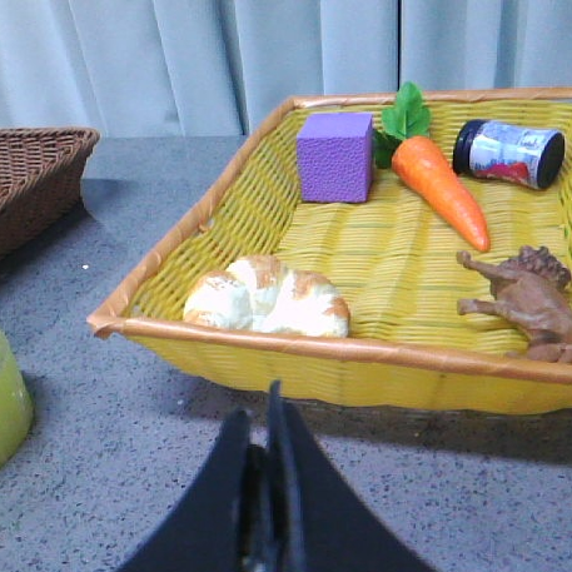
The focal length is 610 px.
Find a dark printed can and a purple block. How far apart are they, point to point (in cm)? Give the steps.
Dark printed can: at (491, 149), depth ≈ 52.4 cm
Purple block: at (333, 143), depth ≈ 51.6 cm
Gap in the image plane ≈ 13.4 cm
Depth gap = 52.4 − 51.6 = 0.8 cm
Distance = √(gap in the image plane² + depth gap²) = √(13.4² + 0.8²) = 13.4 cm
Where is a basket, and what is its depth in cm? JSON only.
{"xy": [416, 356], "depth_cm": 27.7}
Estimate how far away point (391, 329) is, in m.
0.393
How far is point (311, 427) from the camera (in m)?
0.341
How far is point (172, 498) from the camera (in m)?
0.309
